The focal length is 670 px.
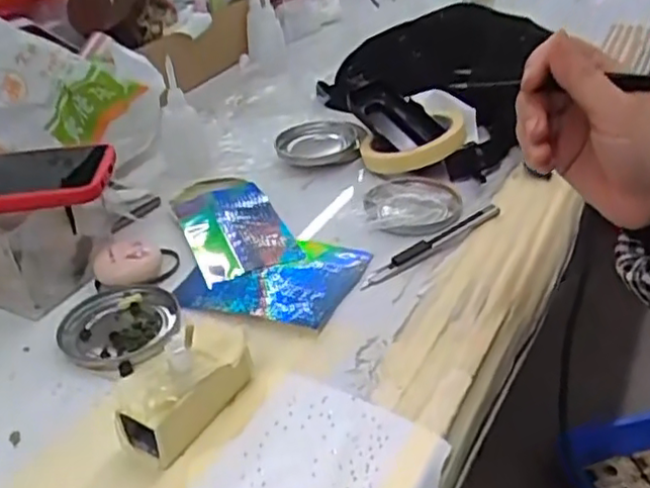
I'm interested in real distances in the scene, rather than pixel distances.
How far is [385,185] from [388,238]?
0.268 ft

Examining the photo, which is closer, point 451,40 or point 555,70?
point 555,70

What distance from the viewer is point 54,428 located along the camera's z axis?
0.391 metres

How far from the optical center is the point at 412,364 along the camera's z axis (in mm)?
409

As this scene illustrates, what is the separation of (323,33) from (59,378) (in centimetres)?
79.9

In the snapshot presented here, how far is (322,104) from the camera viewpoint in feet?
2.541

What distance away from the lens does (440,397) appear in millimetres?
388

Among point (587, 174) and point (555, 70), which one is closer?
point (555, 70)

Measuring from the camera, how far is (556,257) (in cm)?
49.8

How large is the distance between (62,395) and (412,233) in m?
0.277

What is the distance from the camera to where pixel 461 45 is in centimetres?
73.9

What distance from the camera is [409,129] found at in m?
0.681

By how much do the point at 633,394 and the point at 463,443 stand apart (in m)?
1.124

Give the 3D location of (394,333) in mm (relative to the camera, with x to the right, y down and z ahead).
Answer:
(45, 59, 439)

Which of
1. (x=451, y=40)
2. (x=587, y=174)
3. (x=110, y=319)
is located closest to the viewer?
(x=587, y=174)

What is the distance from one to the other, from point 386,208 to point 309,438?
0.236 m

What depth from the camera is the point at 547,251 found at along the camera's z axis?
498 millimetres

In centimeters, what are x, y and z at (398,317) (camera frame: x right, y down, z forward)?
(4.9, 4.9, 45.1)

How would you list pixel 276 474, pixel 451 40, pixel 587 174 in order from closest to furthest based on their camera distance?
pixel 276 474 → pixel 587 174 → pixel 451 40

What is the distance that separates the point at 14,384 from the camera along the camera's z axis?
42.6cm

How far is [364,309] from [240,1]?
0.626 metres

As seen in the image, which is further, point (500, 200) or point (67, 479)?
point (500, 200)

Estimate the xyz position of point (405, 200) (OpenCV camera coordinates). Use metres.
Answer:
(0.068, -0.037, 0.568)
